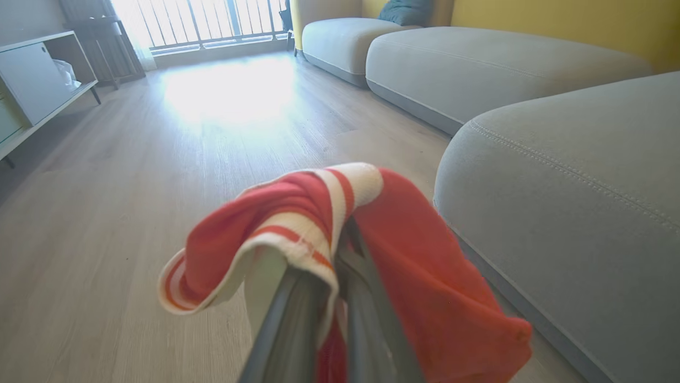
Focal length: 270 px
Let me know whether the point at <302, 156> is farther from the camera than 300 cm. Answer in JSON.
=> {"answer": false}
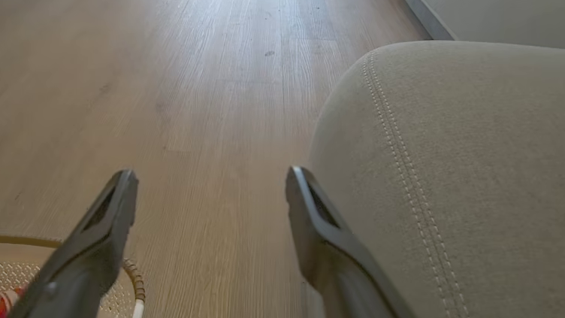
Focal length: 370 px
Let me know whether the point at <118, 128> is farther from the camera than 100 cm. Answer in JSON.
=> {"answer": false}
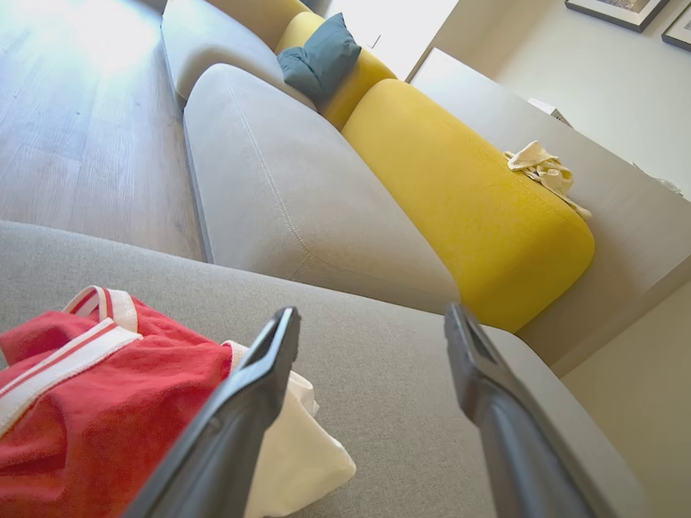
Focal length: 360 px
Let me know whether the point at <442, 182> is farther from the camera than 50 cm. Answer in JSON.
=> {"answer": true}
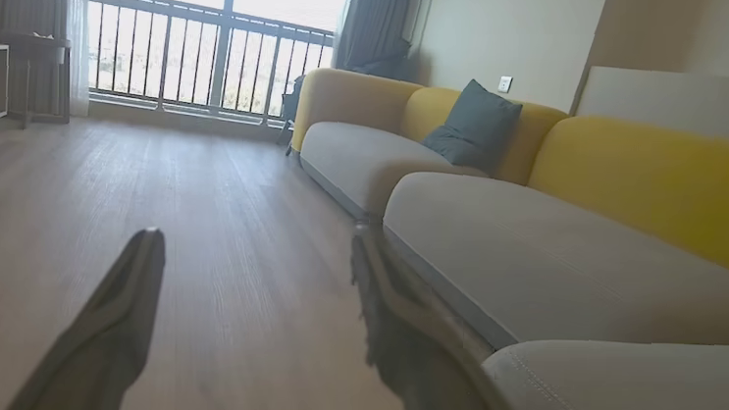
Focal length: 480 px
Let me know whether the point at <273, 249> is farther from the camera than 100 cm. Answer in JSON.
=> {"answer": true}
